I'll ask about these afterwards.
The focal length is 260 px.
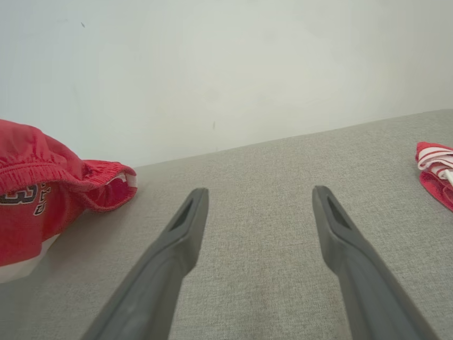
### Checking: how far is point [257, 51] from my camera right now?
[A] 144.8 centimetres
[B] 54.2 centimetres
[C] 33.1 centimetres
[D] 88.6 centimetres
B

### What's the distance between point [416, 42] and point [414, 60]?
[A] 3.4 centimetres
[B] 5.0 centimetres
A

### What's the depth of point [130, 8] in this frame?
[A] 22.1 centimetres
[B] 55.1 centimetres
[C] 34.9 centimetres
B

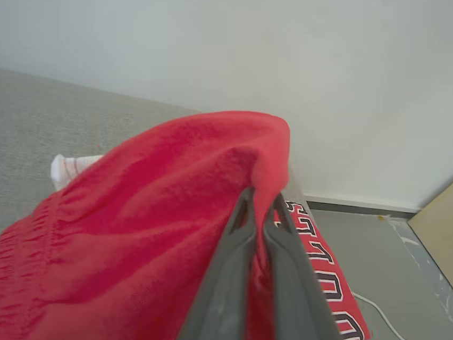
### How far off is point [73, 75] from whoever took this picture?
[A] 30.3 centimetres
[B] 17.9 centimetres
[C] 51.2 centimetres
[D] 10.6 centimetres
C

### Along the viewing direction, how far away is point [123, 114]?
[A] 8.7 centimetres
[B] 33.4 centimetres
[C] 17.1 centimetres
B

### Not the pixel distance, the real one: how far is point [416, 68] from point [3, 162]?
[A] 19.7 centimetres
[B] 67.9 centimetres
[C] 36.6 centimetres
B

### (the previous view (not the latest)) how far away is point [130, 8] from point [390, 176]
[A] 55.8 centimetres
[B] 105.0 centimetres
A

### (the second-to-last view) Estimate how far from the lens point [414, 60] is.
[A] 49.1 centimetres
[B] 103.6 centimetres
A

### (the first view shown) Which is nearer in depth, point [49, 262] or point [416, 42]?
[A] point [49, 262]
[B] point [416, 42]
A

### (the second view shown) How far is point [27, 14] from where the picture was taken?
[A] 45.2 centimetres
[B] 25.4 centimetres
A

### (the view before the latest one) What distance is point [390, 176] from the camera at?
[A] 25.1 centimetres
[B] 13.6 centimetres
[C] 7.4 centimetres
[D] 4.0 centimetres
A

